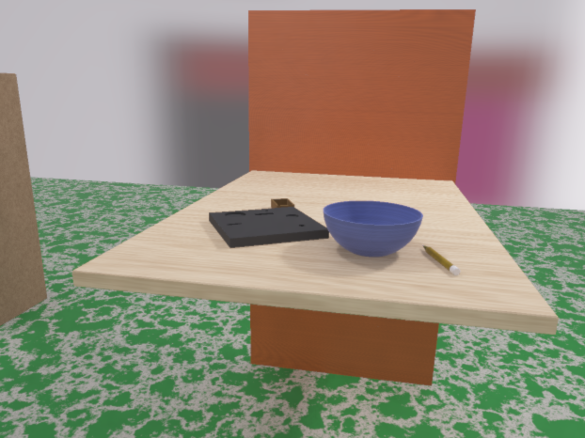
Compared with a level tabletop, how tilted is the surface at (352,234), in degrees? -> 70
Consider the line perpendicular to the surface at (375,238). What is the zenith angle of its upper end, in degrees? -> 69
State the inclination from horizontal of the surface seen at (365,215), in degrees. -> 66
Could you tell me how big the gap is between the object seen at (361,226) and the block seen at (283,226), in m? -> 0.027
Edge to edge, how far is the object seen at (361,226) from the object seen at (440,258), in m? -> 0.037
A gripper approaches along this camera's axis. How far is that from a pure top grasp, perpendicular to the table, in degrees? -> 75
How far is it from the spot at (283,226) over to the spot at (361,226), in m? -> 0.235
